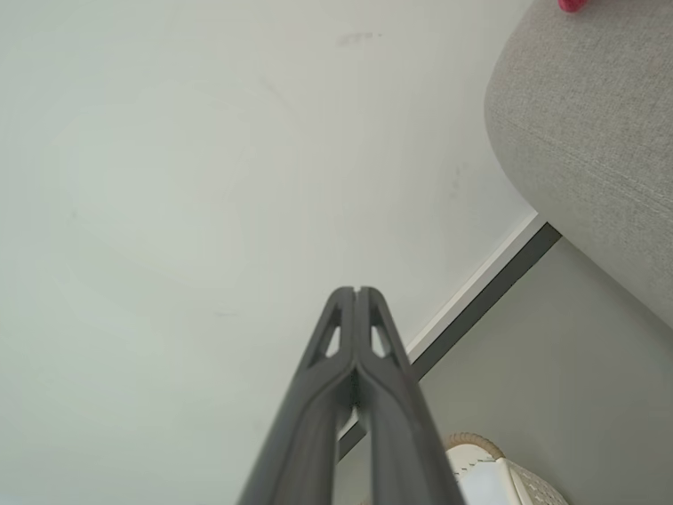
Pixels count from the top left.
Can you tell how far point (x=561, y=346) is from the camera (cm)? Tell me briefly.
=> The range from the camera to point (x=561, y=346) is 58.5 centimetres.
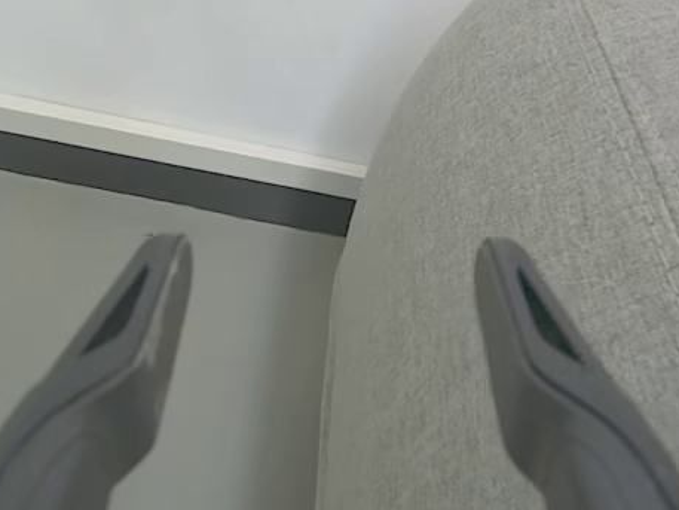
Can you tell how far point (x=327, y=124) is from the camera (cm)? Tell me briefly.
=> The range from the camera to point (x=327, y=124) is 52.1 centimetres.
